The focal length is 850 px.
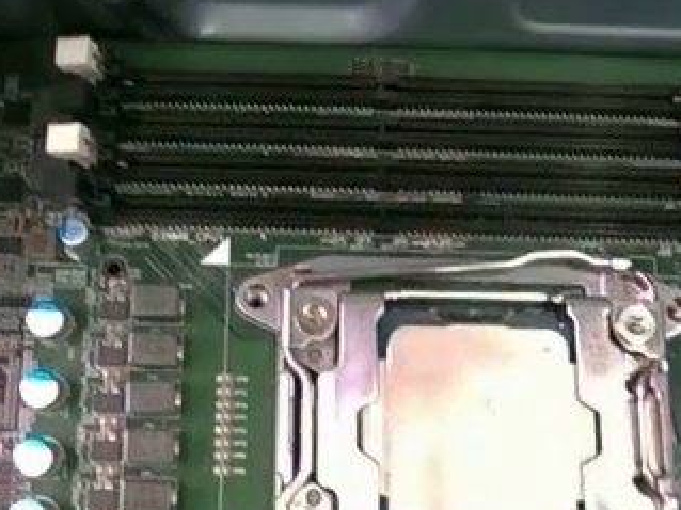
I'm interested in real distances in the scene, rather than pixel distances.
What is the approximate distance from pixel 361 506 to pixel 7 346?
0.08 meters

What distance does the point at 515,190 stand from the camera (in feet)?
0.65

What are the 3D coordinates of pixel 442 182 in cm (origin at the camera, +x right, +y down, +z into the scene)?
(2.3, -1.6, 19.6)

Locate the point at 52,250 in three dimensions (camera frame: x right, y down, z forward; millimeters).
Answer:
(-64, -1, 183)

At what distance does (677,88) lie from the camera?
208 mm

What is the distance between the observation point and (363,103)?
7.82 inches

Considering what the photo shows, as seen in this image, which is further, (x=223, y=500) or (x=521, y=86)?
(x=521, y=86)

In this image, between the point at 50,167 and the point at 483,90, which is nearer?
the point at 50,167

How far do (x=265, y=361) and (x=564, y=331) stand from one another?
0.212 feet

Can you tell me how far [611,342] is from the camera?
186mm

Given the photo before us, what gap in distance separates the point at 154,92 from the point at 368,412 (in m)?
0.09

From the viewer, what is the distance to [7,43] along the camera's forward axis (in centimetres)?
19.9

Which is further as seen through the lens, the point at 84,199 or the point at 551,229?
the point at 551,229

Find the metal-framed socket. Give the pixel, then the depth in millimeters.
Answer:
[647, 425], 182 millimeters

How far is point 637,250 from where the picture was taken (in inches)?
7.85

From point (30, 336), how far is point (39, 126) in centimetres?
5.0

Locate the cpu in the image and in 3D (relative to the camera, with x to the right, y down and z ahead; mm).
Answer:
(481,434), at (29, 37, 176)

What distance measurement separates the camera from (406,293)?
18.5 centimetres

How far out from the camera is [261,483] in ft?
0.57
